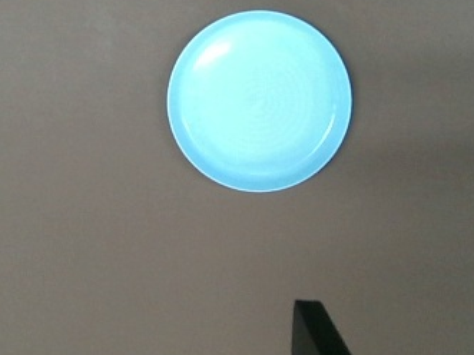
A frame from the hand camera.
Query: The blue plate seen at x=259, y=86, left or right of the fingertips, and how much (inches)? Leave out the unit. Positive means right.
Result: 4.3
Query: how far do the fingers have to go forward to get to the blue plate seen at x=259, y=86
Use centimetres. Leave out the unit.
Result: 41.9
